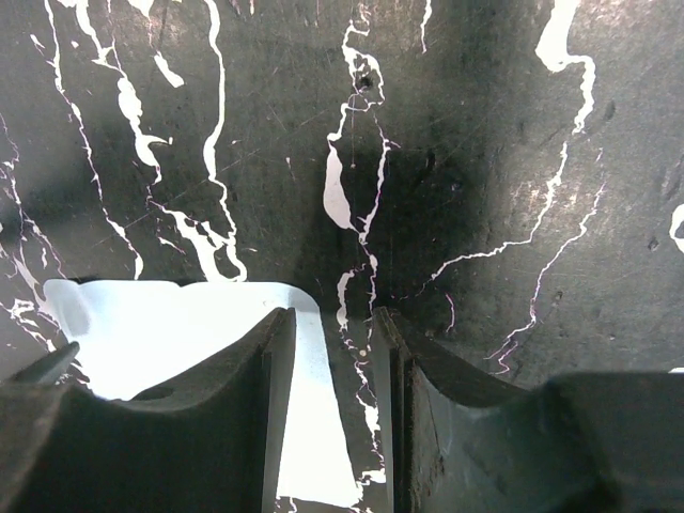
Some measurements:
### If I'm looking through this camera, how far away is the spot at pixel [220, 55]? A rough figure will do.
12 centimetres.

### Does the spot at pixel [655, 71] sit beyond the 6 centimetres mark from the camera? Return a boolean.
True

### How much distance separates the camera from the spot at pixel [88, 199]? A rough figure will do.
The camera is 16 centimetres from the spot at pixel [88, 199].

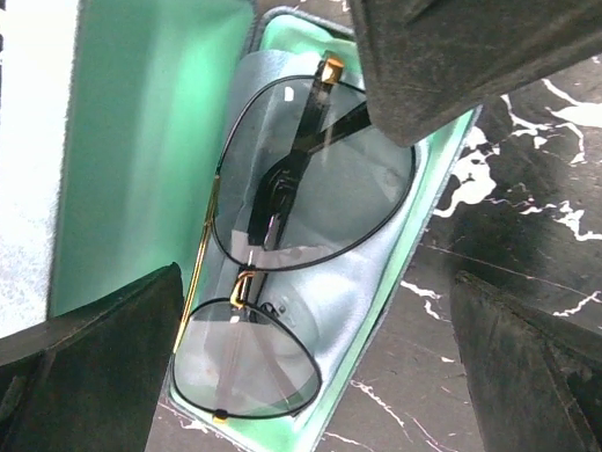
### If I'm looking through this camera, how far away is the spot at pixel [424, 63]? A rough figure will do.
9 centimetres.

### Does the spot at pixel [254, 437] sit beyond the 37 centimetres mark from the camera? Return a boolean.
False

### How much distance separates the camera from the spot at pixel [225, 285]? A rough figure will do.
The camera is 15 centimetres from the spot at pixel [225, 285].

